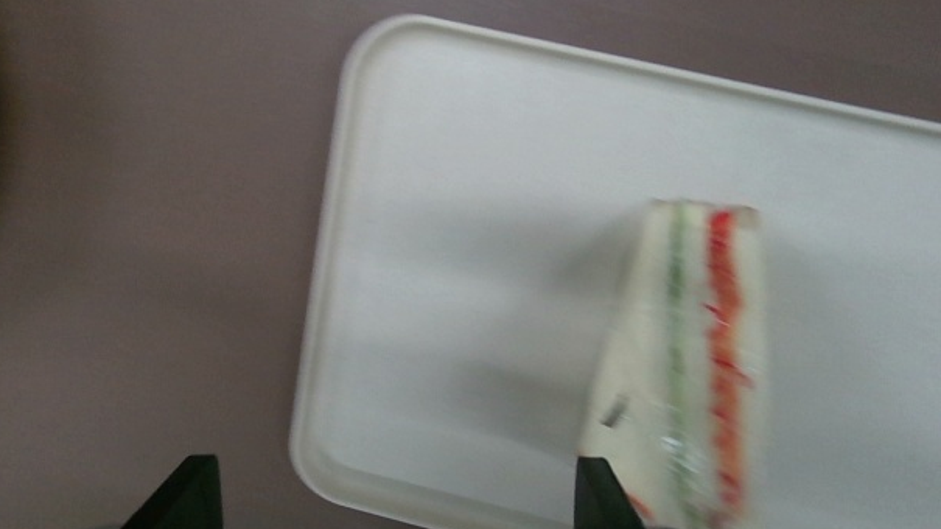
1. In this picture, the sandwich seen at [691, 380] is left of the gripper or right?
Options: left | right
right
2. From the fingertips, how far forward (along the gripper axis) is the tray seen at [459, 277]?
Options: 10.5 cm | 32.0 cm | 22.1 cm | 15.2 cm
15.2 cm
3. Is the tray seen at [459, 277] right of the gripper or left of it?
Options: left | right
right
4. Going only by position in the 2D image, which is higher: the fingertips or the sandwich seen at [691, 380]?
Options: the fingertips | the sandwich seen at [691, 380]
the sandwich seen at [691, 380]
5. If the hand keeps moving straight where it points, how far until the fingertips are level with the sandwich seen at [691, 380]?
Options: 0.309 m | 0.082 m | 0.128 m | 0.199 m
0.082 m
